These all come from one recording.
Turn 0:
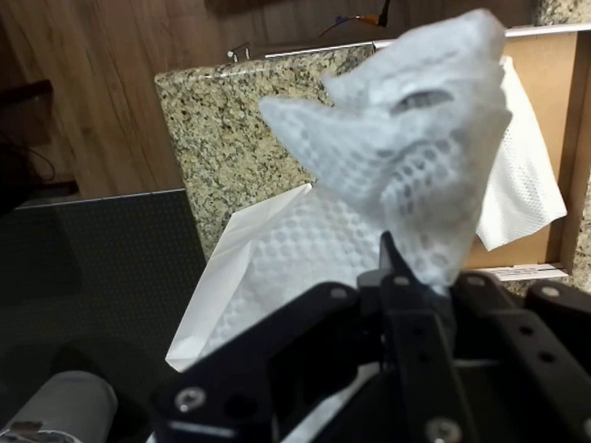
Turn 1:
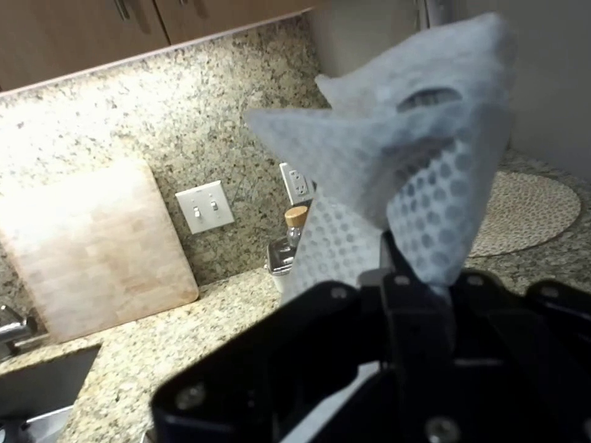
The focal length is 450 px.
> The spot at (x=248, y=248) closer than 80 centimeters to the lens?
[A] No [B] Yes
[A] No
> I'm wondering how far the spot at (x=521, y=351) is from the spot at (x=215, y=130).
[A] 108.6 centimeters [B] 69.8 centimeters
[A] 108.6 centimeters
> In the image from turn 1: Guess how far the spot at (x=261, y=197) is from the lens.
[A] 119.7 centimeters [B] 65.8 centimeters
[A] 119.7 centimeters
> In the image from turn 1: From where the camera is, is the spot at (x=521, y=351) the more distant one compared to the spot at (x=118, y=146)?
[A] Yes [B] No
[B] No
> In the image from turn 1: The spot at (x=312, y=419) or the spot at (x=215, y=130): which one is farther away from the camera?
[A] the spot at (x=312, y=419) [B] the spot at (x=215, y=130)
[B] the spot at (x=215, y=130)
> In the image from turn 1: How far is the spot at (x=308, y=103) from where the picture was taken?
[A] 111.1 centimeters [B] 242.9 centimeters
[A] 111.1 centimeters
